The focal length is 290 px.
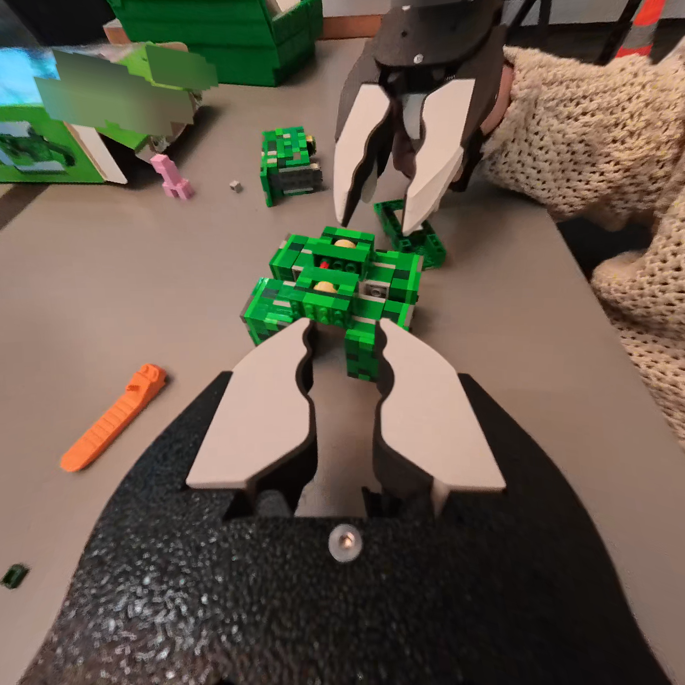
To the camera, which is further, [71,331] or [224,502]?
[71,331]

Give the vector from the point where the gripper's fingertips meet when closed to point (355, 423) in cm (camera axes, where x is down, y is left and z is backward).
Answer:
(6.0, -0.8, -3.5)

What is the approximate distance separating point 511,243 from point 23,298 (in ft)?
1.417

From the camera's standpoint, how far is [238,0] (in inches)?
16.00

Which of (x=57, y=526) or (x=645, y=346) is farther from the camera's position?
(x=645, y=346)

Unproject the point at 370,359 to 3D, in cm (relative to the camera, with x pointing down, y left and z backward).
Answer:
(1.0, -1.6, -17.0)

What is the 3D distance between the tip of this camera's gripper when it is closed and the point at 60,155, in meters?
0.409

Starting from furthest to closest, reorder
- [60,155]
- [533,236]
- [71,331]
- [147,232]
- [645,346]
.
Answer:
[60,155]
[147,232]
[533,236]
[71,331]
[645,346]

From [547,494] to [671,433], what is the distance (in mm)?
182

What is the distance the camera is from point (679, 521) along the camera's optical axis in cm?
14.4

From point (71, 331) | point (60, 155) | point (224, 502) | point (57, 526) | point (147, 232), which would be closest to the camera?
point (224, 502)

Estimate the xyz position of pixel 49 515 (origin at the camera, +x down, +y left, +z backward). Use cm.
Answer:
(9.6, 16.2, -15.9)

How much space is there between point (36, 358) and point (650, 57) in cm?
381.2

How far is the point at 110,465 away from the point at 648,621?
0.280m

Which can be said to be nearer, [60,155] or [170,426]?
[170,426]

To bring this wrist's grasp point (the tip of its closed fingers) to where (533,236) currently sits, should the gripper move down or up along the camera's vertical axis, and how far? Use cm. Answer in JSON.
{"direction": "up", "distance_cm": 8.8}

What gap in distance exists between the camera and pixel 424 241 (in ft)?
0.804

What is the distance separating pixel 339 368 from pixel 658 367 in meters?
0.214

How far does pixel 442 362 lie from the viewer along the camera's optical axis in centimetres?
9.9

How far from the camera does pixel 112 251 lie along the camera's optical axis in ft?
0.913

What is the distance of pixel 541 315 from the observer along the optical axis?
215 mm

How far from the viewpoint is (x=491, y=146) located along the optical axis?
251 mm

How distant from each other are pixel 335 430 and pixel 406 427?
10.9 cm

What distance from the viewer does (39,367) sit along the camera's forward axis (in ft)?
0.692

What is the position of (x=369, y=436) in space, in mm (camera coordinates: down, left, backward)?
(57, -16, -174)

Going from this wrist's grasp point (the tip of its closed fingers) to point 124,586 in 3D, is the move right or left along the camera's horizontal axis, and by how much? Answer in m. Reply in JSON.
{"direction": "left", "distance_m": 0.036}

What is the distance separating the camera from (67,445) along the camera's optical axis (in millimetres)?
179
